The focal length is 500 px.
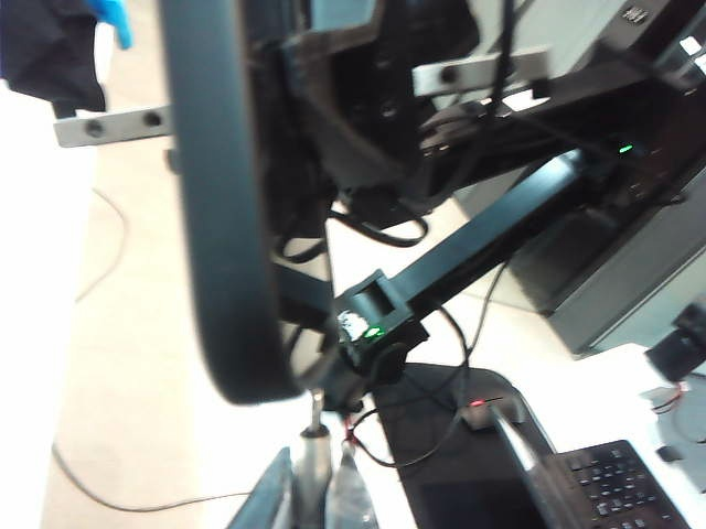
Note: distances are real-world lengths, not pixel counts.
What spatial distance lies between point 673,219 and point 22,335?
3763 mm

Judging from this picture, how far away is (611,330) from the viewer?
11.756 feet

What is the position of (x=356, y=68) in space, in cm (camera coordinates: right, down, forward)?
(-0.2, -6.0, 15.3)

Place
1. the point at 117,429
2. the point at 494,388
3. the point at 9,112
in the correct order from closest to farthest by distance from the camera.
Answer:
1. the point at 9,112
2. the point at 494,388
3. the point at 117,429

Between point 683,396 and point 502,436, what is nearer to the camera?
point 502,436

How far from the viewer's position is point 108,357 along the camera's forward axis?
52.40 inches

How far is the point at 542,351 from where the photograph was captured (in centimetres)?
338.0

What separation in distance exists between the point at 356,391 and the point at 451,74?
38.5cm

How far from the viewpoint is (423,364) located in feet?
2.224

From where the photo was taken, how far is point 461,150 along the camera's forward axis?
0.322m

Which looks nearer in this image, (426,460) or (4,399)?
(4,399)

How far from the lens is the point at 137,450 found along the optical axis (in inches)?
46.57

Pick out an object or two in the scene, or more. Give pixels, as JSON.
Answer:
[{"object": "phone", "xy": [220, 198]}, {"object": "charging cable", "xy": [316, 476]}]

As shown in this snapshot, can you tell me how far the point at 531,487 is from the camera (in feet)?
1.325

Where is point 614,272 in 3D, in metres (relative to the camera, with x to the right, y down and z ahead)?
(1.795, 0.049, 3.579)

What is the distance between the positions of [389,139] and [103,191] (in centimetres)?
193.3

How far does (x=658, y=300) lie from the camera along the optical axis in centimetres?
348.3

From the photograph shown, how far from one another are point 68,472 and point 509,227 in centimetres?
107.7
